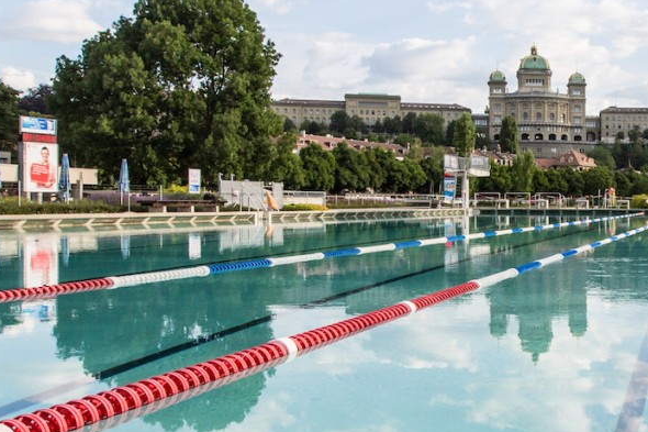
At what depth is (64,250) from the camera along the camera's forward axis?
17002mm

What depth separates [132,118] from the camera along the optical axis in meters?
33.6

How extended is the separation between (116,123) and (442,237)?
1634 centimetres

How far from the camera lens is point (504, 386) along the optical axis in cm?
539

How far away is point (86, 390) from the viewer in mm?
5303

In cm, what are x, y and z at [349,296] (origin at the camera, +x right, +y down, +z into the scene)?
(33, 101, 1017)

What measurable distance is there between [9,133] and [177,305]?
2118 inches

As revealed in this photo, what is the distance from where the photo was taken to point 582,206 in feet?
215

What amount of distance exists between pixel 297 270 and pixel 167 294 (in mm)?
3488

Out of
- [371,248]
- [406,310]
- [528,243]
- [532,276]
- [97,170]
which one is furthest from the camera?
[97,170]

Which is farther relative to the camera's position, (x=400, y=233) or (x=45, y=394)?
(x=400, y=233)

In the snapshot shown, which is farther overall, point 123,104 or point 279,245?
point 123,104

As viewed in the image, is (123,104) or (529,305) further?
(123,104)

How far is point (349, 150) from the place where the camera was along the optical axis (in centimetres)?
7260

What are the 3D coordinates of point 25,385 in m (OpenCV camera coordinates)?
(-1.97, 1.12, 5.45)

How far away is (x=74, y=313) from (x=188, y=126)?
90.0ft

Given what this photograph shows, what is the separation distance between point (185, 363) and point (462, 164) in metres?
42.4

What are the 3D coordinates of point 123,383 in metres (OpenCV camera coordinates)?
(-1.36, 1.13, 5.57)

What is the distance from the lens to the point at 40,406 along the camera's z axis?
16.3 feet

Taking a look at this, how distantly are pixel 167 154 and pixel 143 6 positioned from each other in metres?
6.81

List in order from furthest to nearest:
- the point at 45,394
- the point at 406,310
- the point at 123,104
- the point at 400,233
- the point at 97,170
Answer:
1. the point at 97,170
2. the point at 123,104
3. the point at 400,233
4. the point at 406,310
5. the point at 45,394

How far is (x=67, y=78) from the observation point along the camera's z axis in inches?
1464

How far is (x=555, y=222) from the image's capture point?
38.5 m
